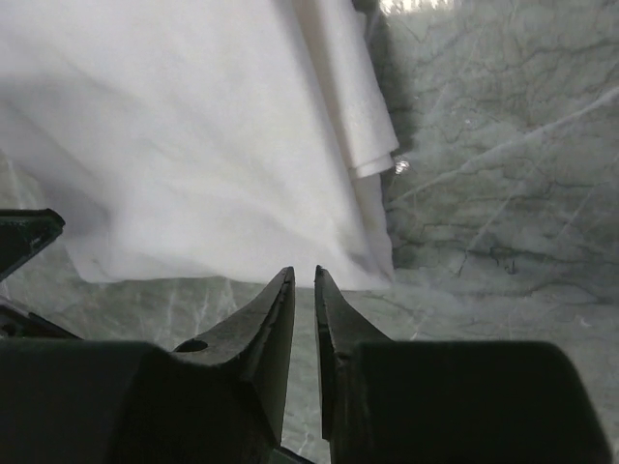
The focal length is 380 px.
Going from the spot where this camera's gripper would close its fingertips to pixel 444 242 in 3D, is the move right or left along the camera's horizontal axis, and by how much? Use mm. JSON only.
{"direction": "right", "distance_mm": 59}

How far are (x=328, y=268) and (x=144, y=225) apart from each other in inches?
4.56

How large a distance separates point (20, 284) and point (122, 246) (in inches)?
12.45

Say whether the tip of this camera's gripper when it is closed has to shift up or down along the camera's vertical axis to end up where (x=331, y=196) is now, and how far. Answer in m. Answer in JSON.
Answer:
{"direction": "up", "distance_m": 0.032}

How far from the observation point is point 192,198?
19.6cm

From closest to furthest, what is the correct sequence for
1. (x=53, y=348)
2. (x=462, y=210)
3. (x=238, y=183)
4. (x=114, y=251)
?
(x=53, y=348) → (x=462, y=210) → (x=238, y=183) → (x=114, y=251)

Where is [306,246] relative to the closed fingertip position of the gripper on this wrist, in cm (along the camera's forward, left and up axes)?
(2.5, 0.0, 1.1)

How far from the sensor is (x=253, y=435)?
0.230 ft

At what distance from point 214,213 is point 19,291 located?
1.375 ft

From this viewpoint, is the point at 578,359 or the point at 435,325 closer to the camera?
the point at 578,359

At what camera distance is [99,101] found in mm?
196

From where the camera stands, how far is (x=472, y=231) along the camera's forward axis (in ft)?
0.503

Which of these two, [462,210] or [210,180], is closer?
[462,210]

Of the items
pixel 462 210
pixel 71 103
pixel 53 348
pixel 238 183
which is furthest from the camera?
pixel 71 103

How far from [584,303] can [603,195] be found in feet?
0.140

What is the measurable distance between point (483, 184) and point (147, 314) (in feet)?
0.935

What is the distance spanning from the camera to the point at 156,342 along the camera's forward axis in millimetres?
331

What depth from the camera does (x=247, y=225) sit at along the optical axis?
186mm

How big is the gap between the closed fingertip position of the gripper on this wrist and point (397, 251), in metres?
0.050

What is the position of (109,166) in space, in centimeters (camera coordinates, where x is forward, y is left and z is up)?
(21.8, 12.0, 3.7)

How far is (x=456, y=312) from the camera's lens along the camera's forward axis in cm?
17.2

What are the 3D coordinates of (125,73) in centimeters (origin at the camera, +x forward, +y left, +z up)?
(17.4, 8.9, 7.2)

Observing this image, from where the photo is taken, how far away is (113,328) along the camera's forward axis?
0.364m

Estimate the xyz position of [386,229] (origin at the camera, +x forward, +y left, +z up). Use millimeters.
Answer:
(172, -31, 0)

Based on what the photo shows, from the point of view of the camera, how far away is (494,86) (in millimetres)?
130

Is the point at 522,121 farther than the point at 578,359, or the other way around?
the point at 578,359

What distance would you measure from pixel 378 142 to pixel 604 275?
95 millimetres
